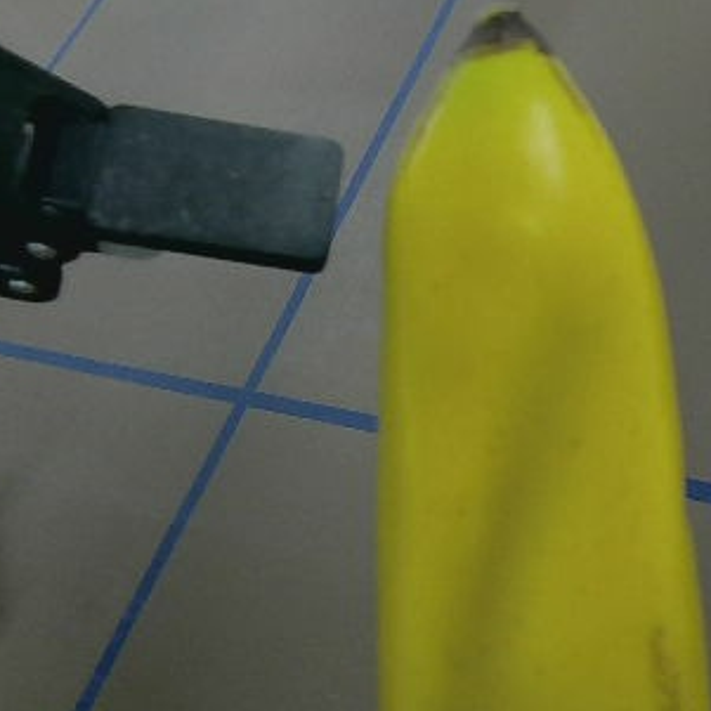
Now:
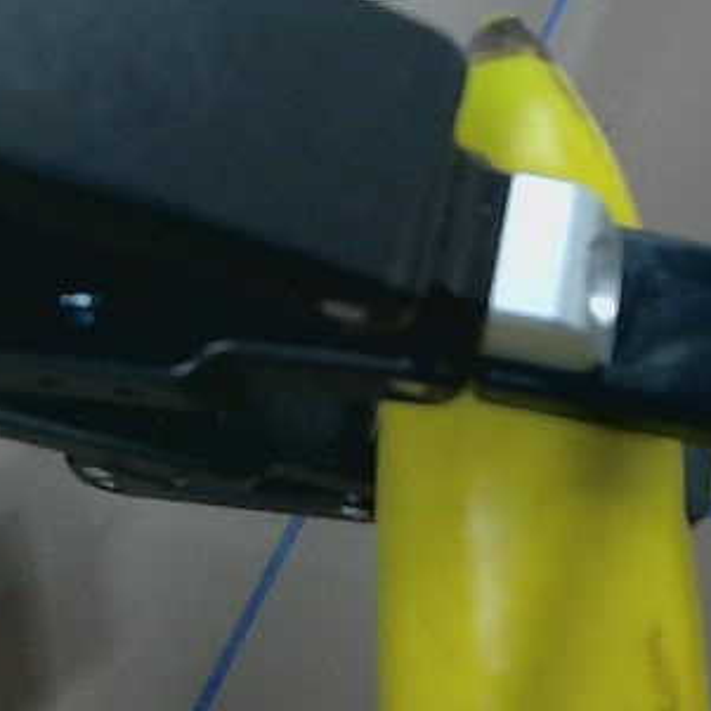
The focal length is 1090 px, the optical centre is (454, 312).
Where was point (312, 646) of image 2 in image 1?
[211, 616]
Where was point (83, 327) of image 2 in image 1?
moved
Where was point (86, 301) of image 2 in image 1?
moved
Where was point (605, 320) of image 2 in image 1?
moved
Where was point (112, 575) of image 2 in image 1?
[7, 545]
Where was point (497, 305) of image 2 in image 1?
moved
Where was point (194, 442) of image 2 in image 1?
moved
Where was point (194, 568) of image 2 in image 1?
[92, 537]
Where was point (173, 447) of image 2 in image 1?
moved
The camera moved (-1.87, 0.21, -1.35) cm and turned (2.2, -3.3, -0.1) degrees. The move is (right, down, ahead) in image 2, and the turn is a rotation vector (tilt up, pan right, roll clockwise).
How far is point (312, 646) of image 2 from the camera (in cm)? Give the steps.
Same point in image 1: (211, 616)
Lens distortion: small
Corrected for the turn = (211, 616) rotated by (-2.2, 3.3, 0.1) degrees = (273, 658)
Disparity in x = 273 - 312 = -39 px
Pixels from centre = 273 - 454 = -181 px
Depth = (focal length * move right - pixels from centre * move ahead) / disparity = (1090 * (-1.87) - (-181) * (-1.35)) / (-39) = (-2038.3 - 244.35) / (-39) = -2282.65 / (-39) = 58.5 cm
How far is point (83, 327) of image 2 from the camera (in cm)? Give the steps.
Same point in image 1: it moved, so can't triangulate
Estimated depth: about 12.0 cm
